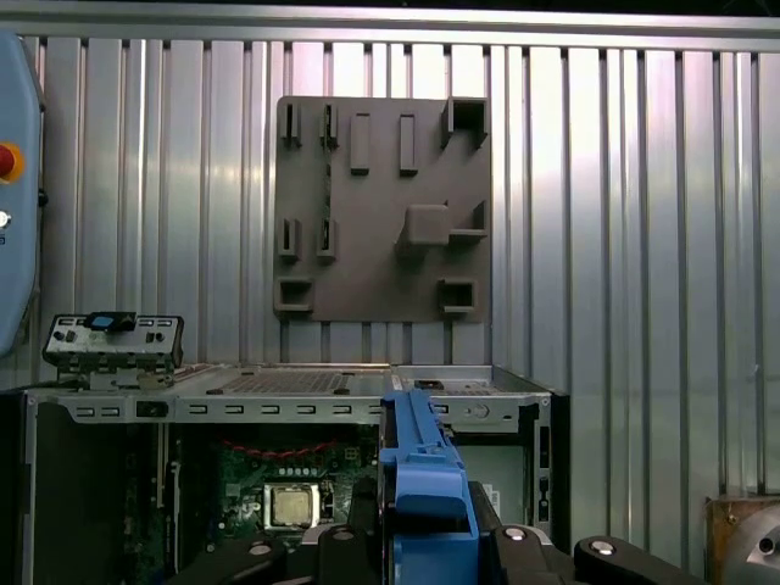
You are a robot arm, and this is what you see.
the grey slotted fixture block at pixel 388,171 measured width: 20.1 cm
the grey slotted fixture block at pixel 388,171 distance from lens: 46.4 cm
